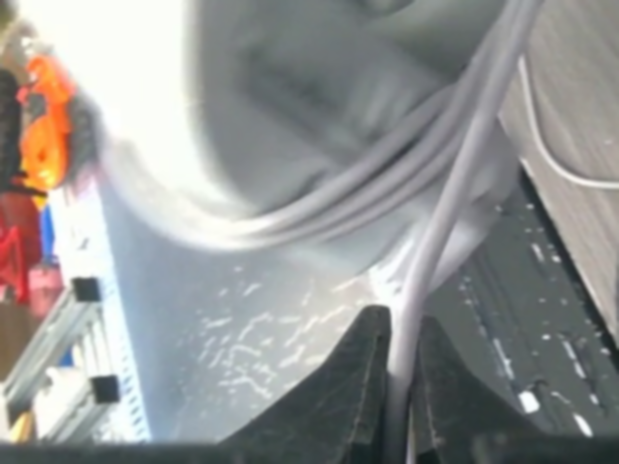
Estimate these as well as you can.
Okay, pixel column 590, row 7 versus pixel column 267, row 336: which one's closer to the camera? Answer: Pixel column 590, row 7.
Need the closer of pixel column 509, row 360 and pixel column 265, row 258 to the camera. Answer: Pixel column 509, row 360.
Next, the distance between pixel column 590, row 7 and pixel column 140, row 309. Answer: 51.2cm.
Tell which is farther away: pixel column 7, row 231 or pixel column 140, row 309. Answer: Pixel column 7, row 231.
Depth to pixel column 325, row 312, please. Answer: 49.3cm.
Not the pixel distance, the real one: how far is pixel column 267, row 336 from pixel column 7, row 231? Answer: 254.0cm.
